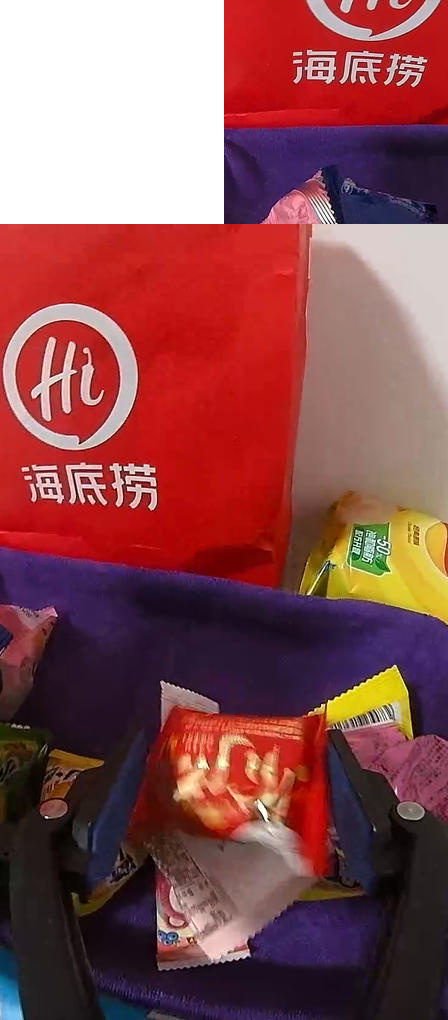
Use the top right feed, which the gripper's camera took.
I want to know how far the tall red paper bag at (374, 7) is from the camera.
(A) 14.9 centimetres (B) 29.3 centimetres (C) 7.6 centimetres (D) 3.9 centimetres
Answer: A
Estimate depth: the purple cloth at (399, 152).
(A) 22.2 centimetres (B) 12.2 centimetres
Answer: A
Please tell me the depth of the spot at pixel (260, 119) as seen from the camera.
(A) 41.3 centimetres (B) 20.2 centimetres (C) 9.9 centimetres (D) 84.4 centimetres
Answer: B
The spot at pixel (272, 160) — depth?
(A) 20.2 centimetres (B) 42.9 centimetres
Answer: A
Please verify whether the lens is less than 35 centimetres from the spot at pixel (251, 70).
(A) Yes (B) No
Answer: A
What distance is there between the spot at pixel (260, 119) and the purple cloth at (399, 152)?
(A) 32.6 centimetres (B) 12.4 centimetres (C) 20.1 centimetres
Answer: B
